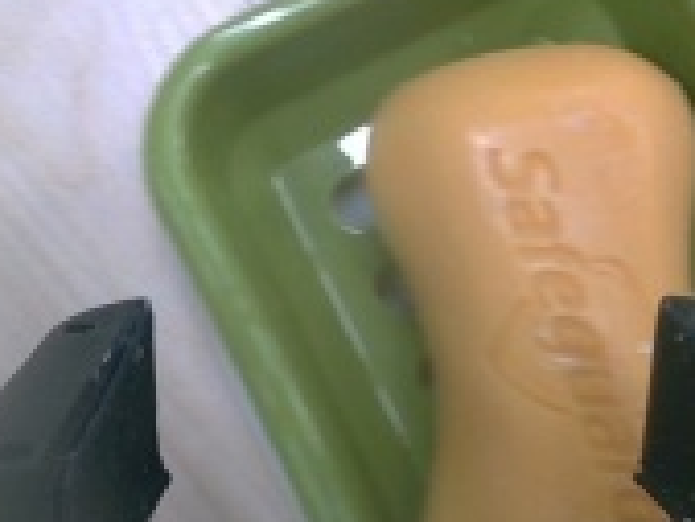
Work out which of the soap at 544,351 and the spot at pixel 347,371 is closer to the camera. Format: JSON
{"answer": "soap at 544,351"}
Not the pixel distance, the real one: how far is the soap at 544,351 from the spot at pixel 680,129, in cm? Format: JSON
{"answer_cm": 4.1}
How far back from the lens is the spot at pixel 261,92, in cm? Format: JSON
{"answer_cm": 15.0}
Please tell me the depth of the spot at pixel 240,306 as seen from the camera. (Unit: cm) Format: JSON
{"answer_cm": 13.2}
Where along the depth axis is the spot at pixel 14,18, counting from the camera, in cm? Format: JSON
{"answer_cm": 17.8}
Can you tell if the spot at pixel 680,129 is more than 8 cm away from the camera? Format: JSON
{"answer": true}
